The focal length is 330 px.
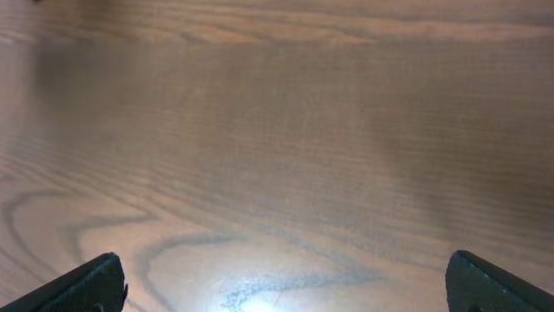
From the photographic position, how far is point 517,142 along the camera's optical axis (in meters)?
0.214

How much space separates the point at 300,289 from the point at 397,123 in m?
0.140

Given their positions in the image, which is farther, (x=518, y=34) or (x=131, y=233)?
(x=131, y=233)

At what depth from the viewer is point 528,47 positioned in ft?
0.744

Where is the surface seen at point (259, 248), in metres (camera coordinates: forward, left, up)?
(0.257, 0.014, -0.072)

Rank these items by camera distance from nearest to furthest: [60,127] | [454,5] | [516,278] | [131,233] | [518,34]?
[516,278], [518,34], [454,5], [131,233], [60,127]

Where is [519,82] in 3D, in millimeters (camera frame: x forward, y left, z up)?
(223, -165, 50)

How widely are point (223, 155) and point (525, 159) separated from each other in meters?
0.222

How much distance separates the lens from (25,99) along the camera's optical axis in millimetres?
422

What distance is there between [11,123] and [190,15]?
0.893ft

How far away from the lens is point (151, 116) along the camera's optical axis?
33.6 centimetres

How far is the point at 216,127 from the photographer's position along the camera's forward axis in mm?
303

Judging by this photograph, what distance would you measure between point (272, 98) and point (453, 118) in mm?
144

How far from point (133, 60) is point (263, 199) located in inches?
8.98

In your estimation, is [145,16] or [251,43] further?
[145,16]

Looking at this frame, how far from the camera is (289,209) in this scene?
25.7 cm

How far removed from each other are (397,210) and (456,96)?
3.62 inches

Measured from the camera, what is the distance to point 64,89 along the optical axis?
0.399m

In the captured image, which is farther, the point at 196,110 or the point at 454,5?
the point at 196,110

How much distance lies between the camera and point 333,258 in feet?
0.771

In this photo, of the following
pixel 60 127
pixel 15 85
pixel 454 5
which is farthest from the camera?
pixel 15 85

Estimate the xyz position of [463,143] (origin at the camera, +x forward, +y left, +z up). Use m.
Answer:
(0.226, -0.128, 0.009)

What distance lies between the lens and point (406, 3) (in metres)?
0.269
